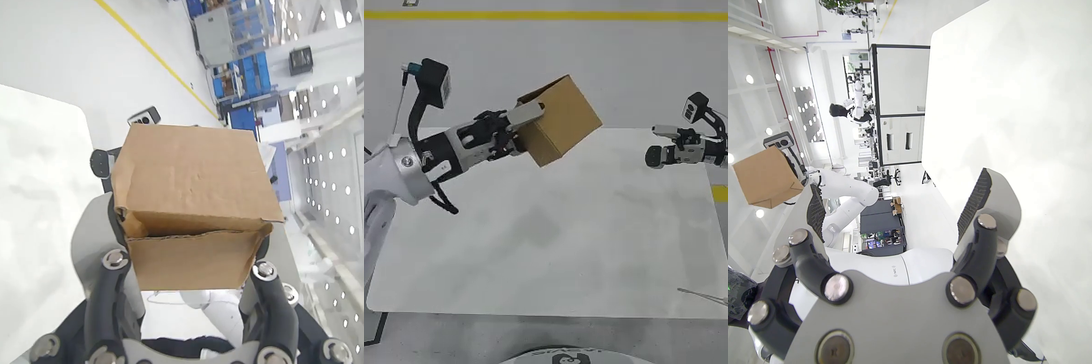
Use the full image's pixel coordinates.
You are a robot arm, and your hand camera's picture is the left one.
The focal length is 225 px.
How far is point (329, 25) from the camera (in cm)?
594.0
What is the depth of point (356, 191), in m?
8.018
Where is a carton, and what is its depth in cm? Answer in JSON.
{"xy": [193, 189], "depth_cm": 10.5}
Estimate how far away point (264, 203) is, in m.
0.102
